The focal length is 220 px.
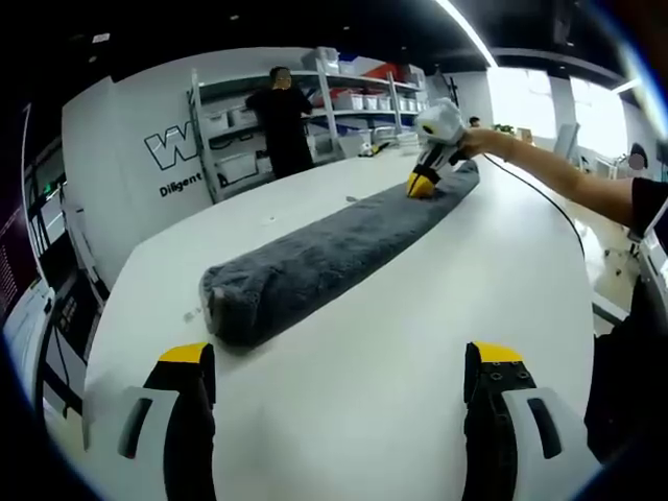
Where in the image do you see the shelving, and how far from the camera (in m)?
[344,104], 2.669 m

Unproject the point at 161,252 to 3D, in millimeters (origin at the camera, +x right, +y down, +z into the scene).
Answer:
(-520, 6, 498)

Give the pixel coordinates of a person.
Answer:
(282, 120)

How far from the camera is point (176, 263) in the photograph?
39.0cm

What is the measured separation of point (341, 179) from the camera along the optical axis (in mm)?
775

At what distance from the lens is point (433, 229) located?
0.31 m

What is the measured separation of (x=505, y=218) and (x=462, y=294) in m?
0.23

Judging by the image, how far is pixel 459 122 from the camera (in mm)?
299

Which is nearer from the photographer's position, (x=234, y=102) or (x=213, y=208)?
(x=213, y=208)

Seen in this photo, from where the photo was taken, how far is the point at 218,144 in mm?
2122

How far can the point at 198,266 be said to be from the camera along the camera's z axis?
351 mm

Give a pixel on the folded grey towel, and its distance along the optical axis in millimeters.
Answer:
(334, 256), 244 millimeters

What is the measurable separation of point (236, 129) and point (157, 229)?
1.39 m

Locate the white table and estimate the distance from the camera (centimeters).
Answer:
[419, 355], 14.5 centimeters

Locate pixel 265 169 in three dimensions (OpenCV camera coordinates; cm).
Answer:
(-78.1, -86.5, 218.2)

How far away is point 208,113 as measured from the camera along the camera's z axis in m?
1.90

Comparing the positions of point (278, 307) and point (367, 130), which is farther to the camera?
point (367, 130)

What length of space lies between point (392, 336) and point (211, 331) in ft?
0.59

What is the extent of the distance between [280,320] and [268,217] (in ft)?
1.21

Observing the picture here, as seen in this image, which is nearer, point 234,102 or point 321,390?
point 321,390

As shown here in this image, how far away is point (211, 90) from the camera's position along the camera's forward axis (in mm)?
1549
